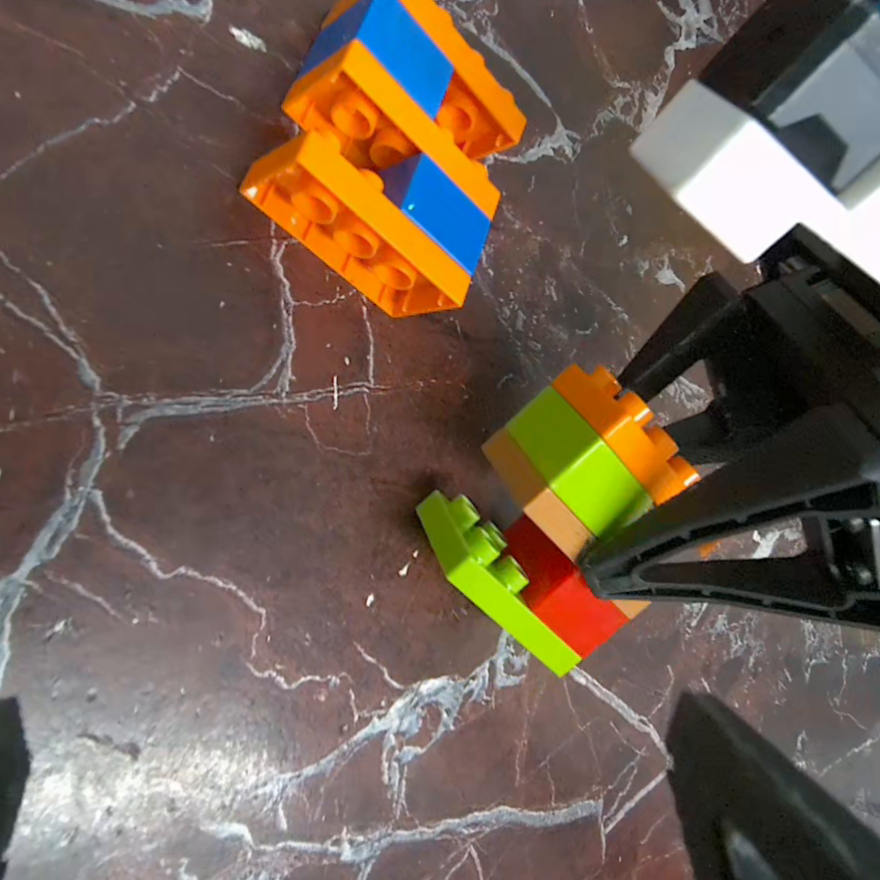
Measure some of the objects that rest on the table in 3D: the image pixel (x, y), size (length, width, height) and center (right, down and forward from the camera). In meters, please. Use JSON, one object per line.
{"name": "orange blue toy brick assembly", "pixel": [340, 210], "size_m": [0.064, 0.013, 0.031], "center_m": [-0.025, -0.055, 0.182]}

